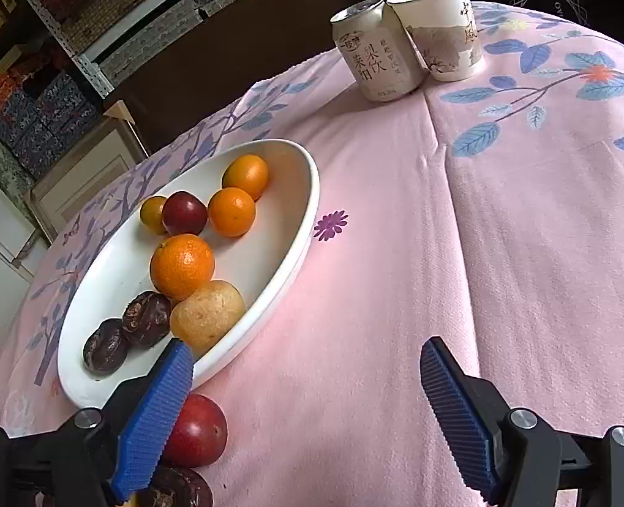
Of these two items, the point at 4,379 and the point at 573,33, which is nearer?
the point at 573,33

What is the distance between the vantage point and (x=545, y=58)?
23.0cm

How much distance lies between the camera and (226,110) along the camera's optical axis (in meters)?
0.54

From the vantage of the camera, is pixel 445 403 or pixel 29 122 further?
pixel 29 122

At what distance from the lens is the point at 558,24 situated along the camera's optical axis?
10.06 inches

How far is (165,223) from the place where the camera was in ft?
1.00

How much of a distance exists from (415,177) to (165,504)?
235 mm

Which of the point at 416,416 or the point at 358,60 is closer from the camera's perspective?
the point at 416,416

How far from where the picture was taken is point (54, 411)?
265 mm

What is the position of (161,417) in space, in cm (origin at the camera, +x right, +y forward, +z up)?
(-3.9, 8.7, -4.3)

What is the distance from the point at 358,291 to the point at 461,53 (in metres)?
0.22

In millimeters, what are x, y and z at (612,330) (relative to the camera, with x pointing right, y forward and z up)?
(117, 110, -31)

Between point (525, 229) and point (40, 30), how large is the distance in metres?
1.90

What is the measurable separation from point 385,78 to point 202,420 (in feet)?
0.98

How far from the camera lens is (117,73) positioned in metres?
1.06

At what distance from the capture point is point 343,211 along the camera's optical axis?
0.818 ft

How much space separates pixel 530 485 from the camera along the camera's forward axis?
5.0 centimetres

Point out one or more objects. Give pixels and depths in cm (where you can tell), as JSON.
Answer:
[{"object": "paper cup", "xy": [439, 27], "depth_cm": 24.9}, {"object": "red plum", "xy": [194, 430], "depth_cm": 15.5}, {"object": "drink can", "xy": [376, 49], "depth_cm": 28.5}, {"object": "plate", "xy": [287, 256]}]
